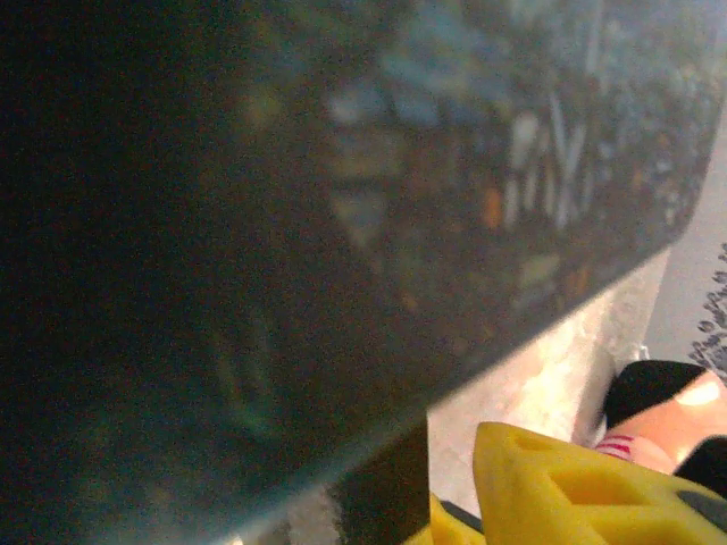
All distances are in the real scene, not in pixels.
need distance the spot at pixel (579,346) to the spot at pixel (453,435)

They're about 16.1 cm apart.

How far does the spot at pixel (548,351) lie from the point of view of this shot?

Maybe 26.9 cm.

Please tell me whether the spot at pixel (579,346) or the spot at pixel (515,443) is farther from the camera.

The spot at pixel (579,346) sits farther back.

